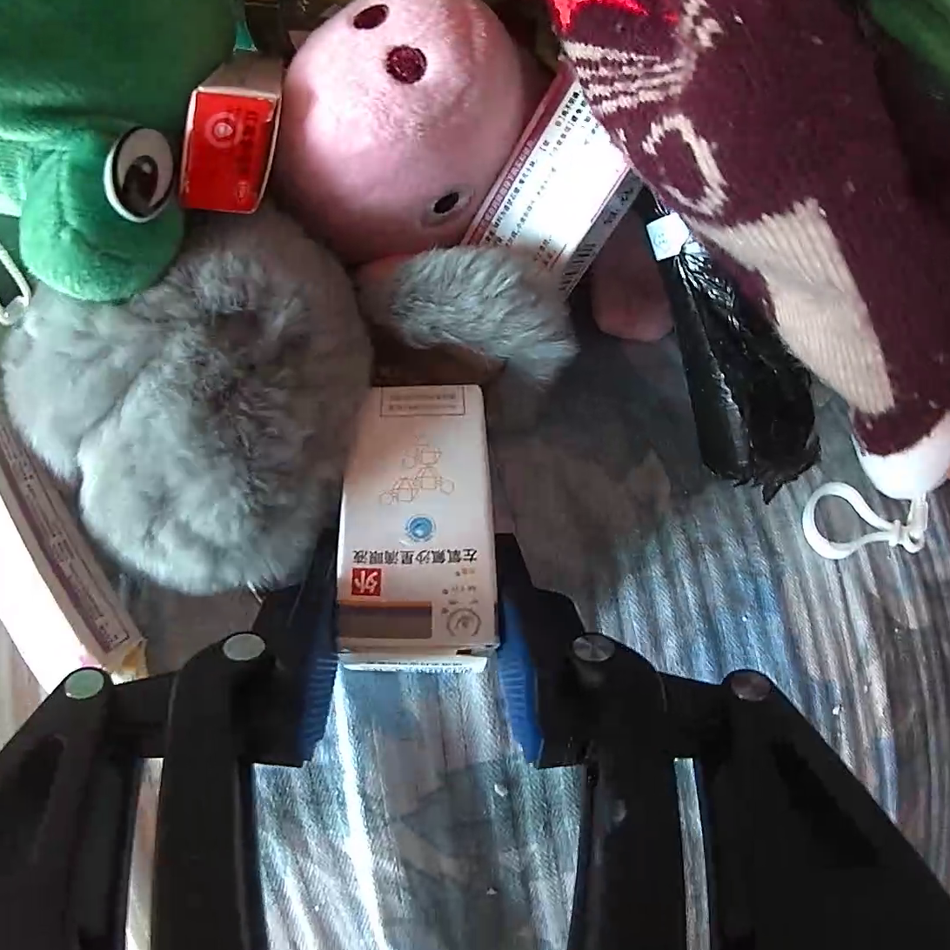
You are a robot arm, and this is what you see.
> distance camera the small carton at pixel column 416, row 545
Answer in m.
about 0.103m
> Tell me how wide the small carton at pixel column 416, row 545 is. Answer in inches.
about 1.2in
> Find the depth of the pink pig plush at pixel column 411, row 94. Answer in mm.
about 86mm
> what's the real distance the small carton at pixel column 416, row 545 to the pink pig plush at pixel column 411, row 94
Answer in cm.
about 8.6cm
